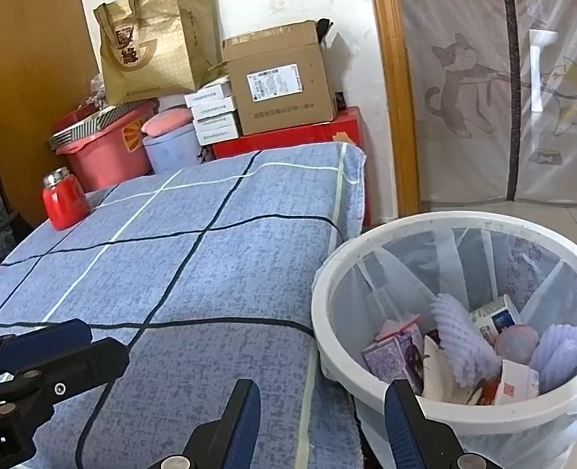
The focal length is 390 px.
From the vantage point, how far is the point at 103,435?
0.705 feet

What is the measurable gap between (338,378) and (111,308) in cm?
24.5

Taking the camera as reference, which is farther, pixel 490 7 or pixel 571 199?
pixel 571 199

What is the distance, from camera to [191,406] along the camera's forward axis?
0.740 feet

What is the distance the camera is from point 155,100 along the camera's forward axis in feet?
3.93

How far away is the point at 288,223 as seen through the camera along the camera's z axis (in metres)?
0.41

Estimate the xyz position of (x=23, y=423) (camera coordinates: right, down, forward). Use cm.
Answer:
(-8.8, 5.6, 9.3)

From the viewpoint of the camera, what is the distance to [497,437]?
17.4 cm

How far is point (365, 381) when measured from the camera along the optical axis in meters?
0.21

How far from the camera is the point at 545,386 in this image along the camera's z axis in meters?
0.22

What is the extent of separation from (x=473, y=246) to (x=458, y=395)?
0.16m

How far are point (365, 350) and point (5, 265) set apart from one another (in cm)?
65.2

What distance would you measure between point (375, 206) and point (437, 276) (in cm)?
84.9

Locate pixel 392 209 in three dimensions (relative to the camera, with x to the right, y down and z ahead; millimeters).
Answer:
(331, -83, 1209)

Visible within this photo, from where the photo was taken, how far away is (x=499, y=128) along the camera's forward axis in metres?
1.24

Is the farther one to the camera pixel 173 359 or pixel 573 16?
pixel 573 16

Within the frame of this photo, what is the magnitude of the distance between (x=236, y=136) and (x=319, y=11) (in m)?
0.43

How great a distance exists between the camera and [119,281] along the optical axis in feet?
1.33

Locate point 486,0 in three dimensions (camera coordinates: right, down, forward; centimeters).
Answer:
(63.4, -82.6, 101.3)

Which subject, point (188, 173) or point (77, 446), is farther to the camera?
point (188, 173)

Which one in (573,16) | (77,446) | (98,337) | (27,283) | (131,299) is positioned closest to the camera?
(77,446)

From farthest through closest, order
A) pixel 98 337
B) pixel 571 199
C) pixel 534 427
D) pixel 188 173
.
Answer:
pixel 571 199
pixel 188 173
pixel 98 337
pixel 534 427

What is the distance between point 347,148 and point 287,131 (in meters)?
0.40
